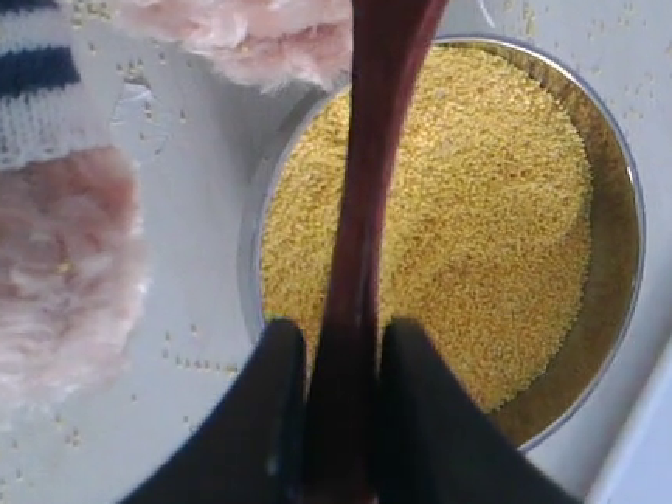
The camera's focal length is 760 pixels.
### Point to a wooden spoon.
<381, 64>

